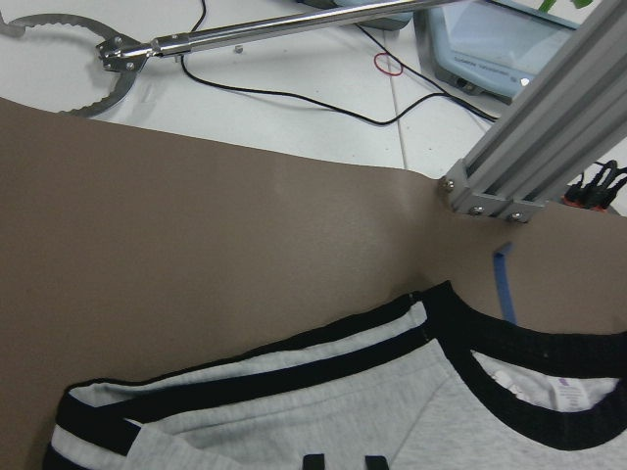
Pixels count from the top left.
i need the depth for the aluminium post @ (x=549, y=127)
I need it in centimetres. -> 26.0 centimetres
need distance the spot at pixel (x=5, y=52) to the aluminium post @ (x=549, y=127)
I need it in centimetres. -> 46.5 centimetres
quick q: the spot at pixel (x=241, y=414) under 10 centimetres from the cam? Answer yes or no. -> No
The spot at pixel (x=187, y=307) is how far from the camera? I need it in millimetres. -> 240 millimetres
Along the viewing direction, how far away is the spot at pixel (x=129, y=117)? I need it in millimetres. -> 424 millimetres
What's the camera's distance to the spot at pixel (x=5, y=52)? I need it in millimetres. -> 422 millimetres
